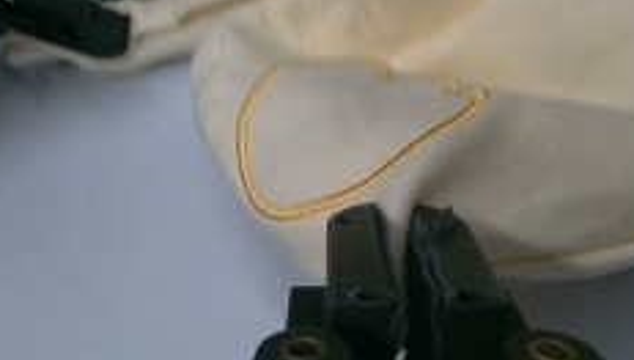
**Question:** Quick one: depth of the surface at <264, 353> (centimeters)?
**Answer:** The depth is 6.8 cm.

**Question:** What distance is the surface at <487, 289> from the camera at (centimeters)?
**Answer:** 7.4 cm or so.

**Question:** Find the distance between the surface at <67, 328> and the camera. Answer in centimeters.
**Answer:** 20.0 cm, roughly.

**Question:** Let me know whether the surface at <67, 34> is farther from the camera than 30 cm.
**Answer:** No.

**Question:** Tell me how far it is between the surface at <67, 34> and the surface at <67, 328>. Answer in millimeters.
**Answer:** Approximately 111 mm.

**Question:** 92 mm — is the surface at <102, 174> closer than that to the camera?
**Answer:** No.

